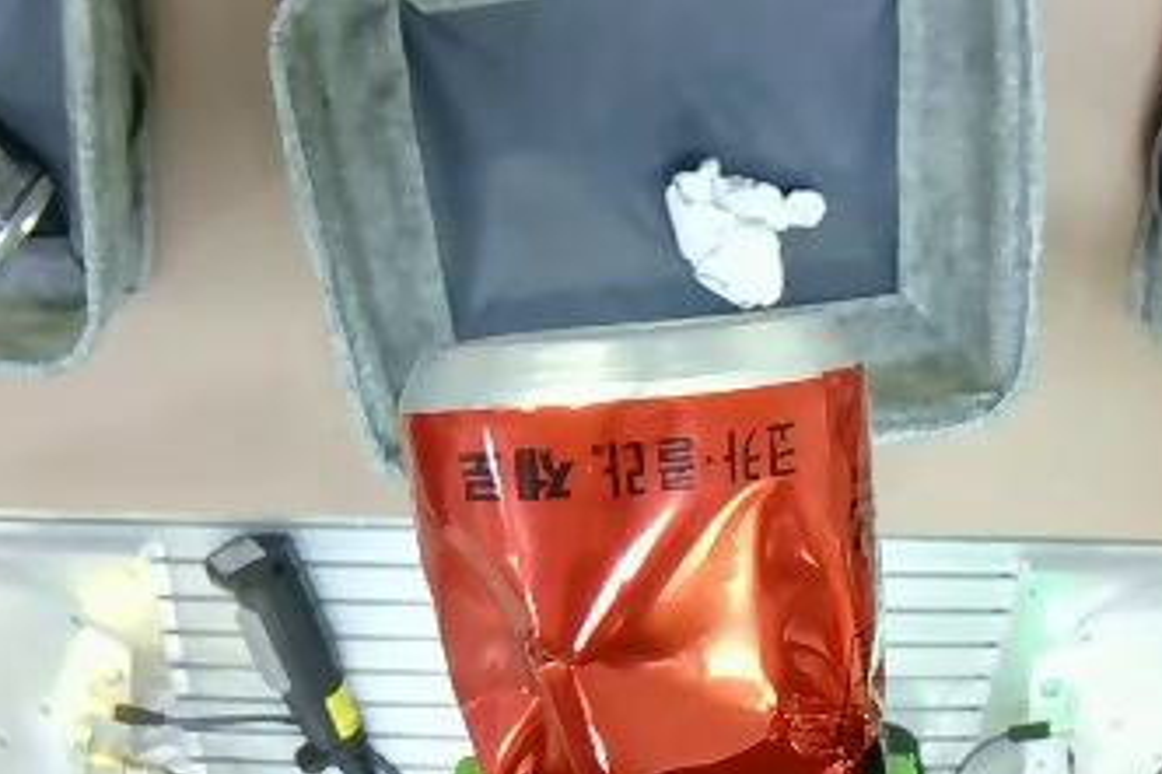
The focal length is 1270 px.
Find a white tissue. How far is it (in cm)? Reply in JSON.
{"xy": [726, 218], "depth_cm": 53.0}
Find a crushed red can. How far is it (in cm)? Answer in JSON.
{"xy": [649, 555], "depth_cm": 12.8}
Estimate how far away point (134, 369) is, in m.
0.546
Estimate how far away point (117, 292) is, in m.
0.471
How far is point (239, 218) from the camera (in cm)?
52.2
